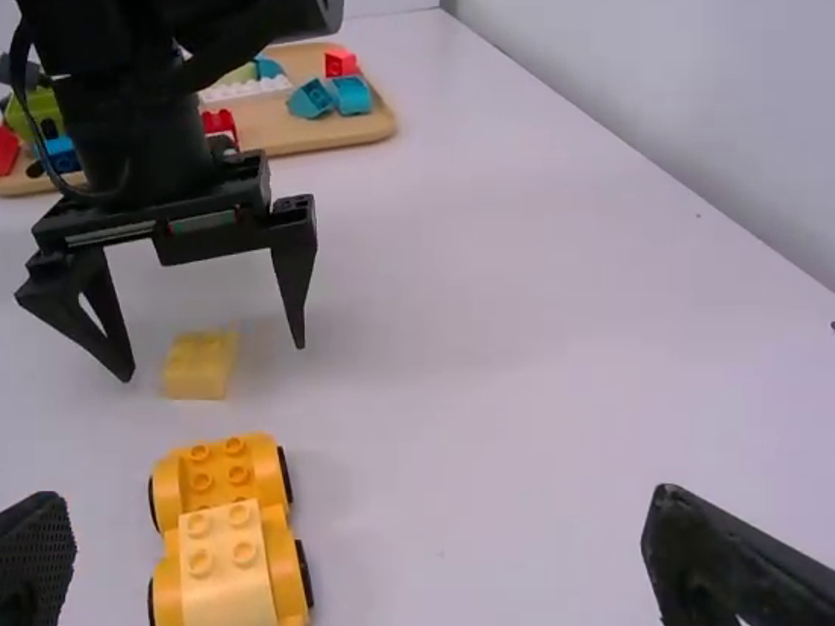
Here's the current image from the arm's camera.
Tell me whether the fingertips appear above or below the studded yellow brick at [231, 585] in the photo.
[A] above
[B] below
A
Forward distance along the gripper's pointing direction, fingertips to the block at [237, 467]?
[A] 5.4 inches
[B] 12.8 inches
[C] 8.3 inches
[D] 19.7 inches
A
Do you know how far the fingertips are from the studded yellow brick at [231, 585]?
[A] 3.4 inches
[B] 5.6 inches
B
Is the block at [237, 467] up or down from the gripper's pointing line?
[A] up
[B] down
B
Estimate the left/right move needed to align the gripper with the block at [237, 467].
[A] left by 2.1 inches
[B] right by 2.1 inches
A
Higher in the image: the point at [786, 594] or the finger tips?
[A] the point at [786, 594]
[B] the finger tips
B
